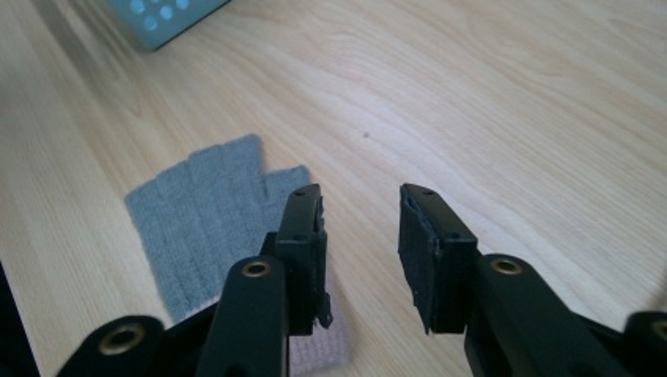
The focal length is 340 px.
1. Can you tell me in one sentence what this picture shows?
A black two-fingered gripper is held open over a light wood-grain surface with a grey knitted glove lying on it and part of a blue-green container with holes at the top edge.
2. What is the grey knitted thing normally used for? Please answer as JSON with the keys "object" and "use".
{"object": "glove", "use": "keeping a hand warm"}
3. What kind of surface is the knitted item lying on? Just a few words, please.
On a light wood-grain surface
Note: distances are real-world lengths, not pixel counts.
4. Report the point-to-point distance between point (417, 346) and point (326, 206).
9.0 cm.
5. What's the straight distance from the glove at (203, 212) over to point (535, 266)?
19.0 cm.
